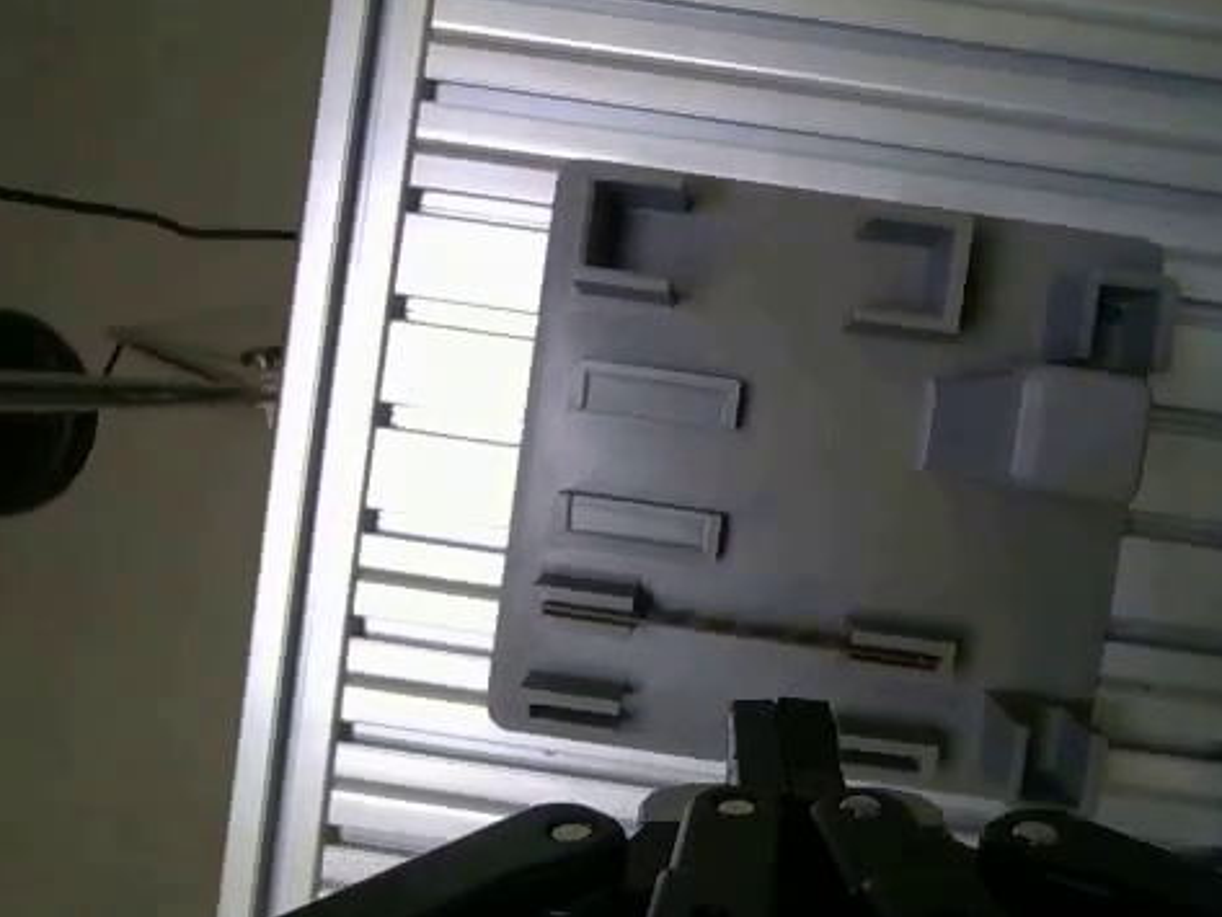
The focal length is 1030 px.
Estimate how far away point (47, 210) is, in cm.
115.7
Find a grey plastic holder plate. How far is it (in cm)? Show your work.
Pixel: (737, 528)
Edges: (522, 442), (1121, 525)
Size in pixels = √((1121 − 522)² + (525 − 442)²) = 605 px
True size ≈ 21.6 cm
Distance = focal length × true size / size in pixels = 1030 × 21.6 / 605 = 36.8 cm
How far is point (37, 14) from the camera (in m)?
1.142
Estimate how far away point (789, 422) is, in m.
0.361
